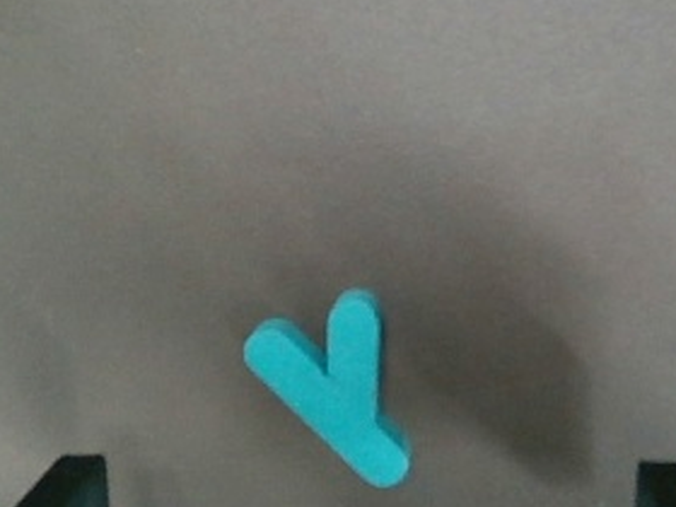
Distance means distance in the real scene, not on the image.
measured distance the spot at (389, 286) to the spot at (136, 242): 4.5 cm
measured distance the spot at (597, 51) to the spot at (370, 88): 3.9 cm
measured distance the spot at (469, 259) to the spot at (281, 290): 3.3 cm
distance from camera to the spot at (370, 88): 15.7 cm
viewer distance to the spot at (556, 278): 16.0 cm
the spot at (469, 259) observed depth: 16.1 cm
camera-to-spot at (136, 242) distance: 16.9 cm
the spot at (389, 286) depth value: 16.4 cm
